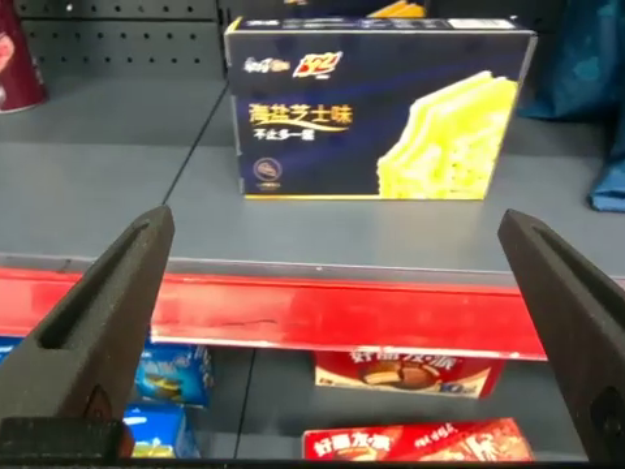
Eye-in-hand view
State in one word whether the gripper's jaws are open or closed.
Open.
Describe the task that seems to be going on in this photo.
A gripper seems to be picking up or placing packaged snacks on a store shelf.
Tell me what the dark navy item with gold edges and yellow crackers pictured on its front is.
It is a box of crackers.
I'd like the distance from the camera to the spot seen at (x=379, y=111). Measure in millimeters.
268 millimeters.
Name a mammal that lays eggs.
The platypus is a mammal that lays eggs.
